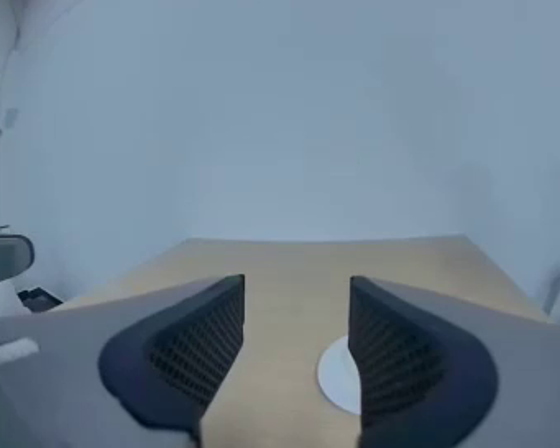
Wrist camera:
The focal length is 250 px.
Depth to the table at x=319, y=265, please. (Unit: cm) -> 65.7 centimetres.
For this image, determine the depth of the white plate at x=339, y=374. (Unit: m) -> 0.331 metres.
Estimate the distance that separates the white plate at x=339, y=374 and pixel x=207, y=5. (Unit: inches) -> 45.4 inches.
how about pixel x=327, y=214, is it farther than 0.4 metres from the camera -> Yep.
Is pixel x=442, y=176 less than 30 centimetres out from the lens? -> Nope.
